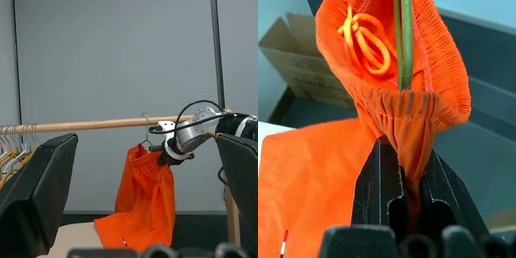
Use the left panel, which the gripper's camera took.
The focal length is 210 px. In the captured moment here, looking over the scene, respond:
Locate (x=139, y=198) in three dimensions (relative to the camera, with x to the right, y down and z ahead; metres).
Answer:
(0.033, 0.222, 0.672)

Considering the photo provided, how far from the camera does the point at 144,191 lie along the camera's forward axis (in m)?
0.653

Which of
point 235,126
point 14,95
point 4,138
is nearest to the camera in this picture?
point 235,126

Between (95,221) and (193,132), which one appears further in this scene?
(95,221)

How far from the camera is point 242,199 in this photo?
0.276ft

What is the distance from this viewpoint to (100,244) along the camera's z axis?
52.0 cm

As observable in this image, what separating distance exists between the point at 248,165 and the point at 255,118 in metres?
0.330

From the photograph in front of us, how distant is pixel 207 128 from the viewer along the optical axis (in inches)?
17.06

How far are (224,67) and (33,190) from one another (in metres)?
1.349

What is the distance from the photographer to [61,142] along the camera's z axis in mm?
85

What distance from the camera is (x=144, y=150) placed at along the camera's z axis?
2.255 ft

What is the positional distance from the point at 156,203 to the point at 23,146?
427 mm

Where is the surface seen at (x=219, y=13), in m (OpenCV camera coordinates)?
(0.522, -0.666, 1.212)

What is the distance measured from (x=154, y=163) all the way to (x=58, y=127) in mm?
306

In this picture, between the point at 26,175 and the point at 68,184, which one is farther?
the point at 68,184

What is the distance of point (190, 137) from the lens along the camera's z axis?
18.09 inches

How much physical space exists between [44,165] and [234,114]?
0.400 meters

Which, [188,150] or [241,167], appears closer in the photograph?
[241,167]

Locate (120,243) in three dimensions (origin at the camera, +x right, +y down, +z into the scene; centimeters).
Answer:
(-2.1, 27.5, 50.3)

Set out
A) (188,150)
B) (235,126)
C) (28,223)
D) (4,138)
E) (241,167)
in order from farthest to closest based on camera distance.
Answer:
(4,138) > (188,150) > (235,126) > (241,167) > (28,223)

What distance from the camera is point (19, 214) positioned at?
6.0 cm

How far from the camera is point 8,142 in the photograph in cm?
63.4
